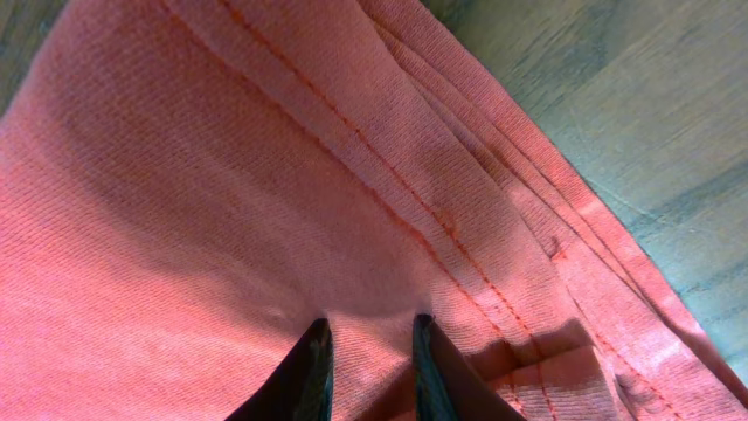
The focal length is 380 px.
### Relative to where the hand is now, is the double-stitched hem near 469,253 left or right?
Right.

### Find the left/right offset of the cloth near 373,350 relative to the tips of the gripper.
Right by 0.1 cm.

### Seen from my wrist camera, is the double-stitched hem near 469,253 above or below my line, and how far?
Up by 3.0 cm.

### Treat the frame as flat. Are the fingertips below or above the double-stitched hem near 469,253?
Below.

